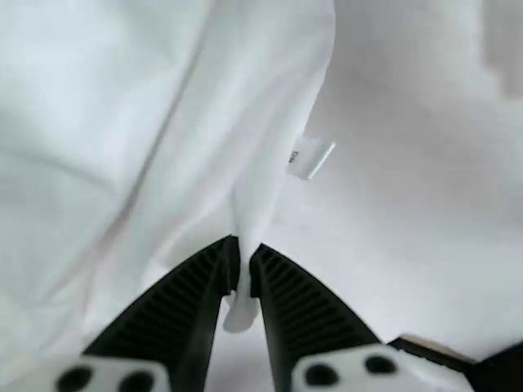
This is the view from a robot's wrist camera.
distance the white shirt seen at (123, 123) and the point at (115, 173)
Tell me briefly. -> I get 23 millimetres.
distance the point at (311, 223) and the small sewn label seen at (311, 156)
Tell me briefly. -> I get 38 millimetres.
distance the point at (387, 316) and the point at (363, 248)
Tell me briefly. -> I get 50 millimetres.
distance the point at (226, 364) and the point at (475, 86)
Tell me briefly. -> I get 211 millimetres.
